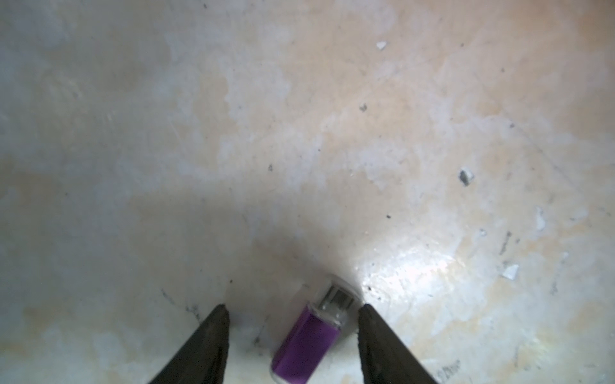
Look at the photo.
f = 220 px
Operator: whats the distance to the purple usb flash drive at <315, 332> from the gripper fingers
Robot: Distance is 11 mm.
